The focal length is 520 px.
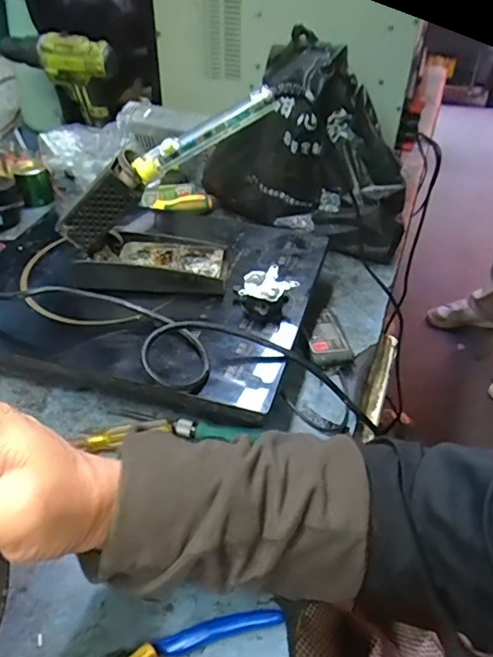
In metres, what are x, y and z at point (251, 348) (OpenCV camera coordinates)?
(0.005, 0.019, 0.498)

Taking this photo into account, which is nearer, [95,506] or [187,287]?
[95,506]

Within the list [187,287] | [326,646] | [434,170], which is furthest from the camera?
[434,170]

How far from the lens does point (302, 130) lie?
668 millimetres

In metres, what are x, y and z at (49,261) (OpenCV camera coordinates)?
(-0.231, -0.079, 0.610)

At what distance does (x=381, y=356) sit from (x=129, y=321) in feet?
0.957

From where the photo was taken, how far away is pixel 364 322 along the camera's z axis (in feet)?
2.049

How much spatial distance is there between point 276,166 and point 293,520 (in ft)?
1.728

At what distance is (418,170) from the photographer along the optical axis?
3.390 feet

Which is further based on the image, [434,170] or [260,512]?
[434,170]

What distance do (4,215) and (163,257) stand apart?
322 millimetres

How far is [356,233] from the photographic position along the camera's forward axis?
2.275 feet

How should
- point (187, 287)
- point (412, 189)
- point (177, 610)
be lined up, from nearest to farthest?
1. point (177, 610)
2. point (187, 287)
3. point (412, 189)

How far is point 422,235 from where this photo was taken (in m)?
1.802

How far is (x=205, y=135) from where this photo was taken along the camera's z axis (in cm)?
48.4

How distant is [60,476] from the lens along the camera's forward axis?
0.263 meters

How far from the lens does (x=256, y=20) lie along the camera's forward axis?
2.421 ft

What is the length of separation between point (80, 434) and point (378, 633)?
43.0 cm

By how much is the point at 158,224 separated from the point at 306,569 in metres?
0.676

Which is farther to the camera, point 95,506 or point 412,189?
point 412,189

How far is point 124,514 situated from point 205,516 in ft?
0.153

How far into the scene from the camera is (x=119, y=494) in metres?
0.291

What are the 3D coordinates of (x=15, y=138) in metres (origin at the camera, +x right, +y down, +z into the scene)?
(-0.453, -0.373, 1.016)
